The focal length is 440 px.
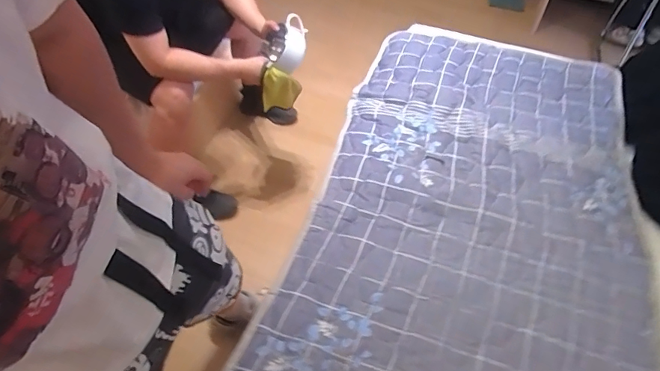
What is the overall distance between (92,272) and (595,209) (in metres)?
1.188

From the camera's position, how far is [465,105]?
1.429 meters

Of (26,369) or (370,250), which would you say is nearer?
(26,369)

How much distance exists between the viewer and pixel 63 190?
1.074 feet

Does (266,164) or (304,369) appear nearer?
(304,369)

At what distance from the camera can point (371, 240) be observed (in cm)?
110.2

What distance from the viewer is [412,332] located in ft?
3.130

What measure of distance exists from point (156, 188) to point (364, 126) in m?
0.830

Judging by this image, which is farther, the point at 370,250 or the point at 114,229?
the point at 370,250

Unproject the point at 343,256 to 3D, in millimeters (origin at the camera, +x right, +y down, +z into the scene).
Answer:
(32, 172, 1070)

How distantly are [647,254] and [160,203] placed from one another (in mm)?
1158

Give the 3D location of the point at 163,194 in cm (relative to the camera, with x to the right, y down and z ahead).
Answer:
(-24.6, 1.4, 65.3)

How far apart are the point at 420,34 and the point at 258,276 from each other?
1096 millimetres

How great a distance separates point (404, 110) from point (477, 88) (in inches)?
11.17

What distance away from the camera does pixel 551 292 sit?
1014 millimetres

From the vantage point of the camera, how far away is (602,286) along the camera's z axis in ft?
3.381

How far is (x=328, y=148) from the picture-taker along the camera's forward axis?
2.117m

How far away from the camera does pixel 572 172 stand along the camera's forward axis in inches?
49.33

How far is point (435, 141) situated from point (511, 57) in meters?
0.541

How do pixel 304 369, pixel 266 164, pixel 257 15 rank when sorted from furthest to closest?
pixel 266 164, pixel 257 15, pixel 304 369

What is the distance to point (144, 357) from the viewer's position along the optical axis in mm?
629

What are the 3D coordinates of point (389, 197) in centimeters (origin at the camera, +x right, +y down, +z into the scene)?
(16.0, 3.1, 118.5)

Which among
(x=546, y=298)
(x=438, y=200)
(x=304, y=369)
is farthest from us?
(x=438, y=200)
